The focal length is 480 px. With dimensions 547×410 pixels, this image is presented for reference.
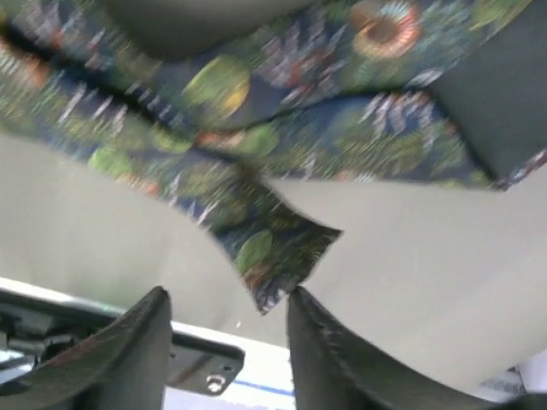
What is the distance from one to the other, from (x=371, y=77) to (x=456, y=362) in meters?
0.226

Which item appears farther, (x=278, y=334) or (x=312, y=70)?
(x=278, y=334)

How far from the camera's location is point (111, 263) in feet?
0.845

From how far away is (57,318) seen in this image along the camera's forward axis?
11.52 inches

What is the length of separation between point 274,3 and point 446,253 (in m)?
0.145

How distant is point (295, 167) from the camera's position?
0.199 meters

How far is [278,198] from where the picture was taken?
0.628 feet

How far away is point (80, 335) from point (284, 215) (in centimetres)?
18.0

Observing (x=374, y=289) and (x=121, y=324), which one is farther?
(x=374, y=289)

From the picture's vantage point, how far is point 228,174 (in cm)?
19.0

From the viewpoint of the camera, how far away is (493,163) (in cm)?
18.3

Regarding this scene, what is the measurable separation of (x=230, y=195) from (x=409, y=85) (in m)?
0.076

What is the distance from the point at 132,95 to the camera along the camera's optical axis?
0.167 meters

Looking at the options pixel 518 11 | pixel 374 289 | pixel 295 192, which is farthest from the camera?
pixel 374 289

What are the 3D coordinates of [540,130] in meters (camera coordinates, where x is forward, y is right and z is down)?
(0.178, 0.094, -0.026)

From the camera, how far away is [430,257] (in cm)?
23.7

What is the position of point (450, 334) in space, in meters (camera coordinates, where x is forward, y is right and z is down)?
(0.290, 0.105, 0.078)

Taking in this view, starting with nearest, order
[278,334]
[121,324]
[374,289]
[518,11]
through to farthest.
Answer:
[121,324]
[518,11]
[374,289]
[278,334]

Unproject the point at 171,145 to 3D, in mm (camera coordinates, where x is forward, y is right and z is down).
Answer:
(181, -39, -22)

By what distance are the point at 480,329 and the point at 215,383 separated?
185 mm

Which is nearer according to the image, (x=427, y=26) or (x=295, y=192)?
(x=427, y=26)

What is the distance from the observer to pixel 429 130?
0.179 m

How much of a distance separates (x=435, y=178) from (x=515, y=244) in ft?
0.214
